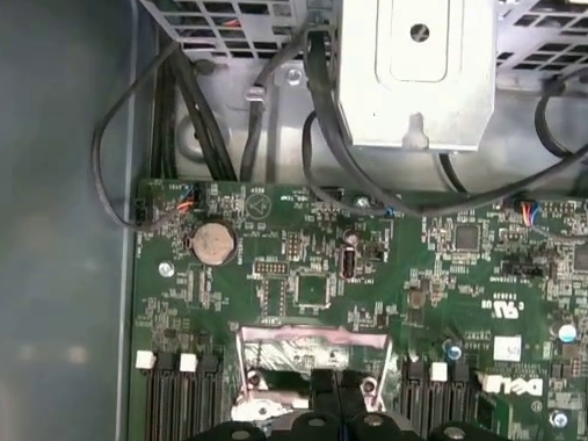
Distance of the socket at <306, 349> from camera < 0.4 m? Yes.
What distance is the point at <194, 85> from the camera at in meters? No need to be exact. 0.23
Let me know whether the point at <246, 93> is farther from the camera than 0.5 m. No.
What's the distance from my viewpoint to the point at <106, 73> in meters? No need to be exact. 0.19
